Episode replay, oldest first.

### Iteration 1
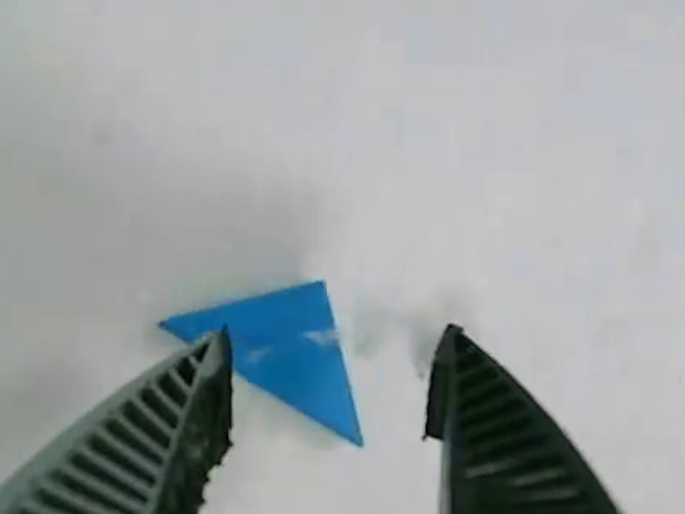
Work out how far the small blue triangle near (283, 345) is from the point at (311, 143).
4.3 cm.

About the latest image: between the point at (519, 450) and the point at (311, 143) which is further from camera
The point at (311, 143).


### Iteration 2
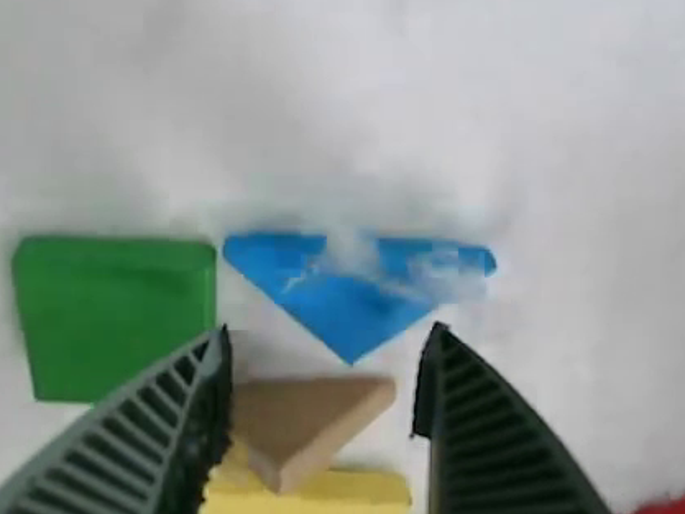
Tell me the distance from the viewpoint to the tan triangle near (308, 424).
13.8 cm.


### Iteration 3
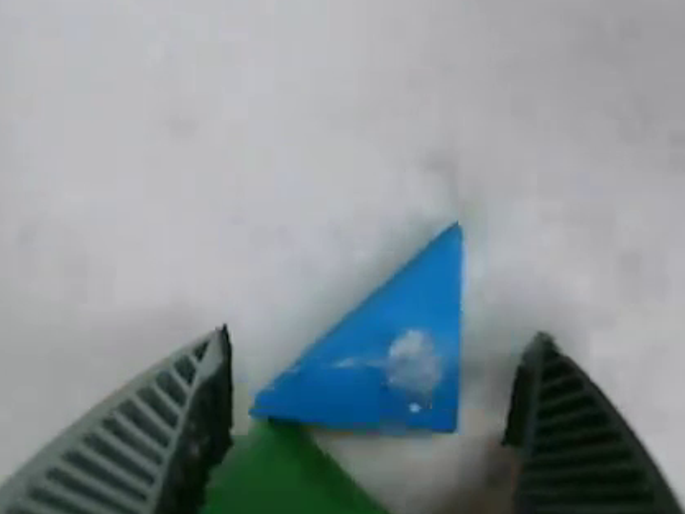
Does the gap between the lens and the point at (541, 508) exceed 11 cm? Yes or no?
No.

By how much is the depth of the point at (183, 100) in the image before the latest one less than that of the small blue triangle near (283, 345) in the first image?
3.0 cm.

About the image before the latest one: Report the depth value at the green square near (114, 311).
12.8 cm.

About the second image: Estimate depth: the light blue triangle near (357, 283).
13.2 cm.

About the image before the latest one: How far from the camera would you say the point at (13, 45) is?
10.6 cm.

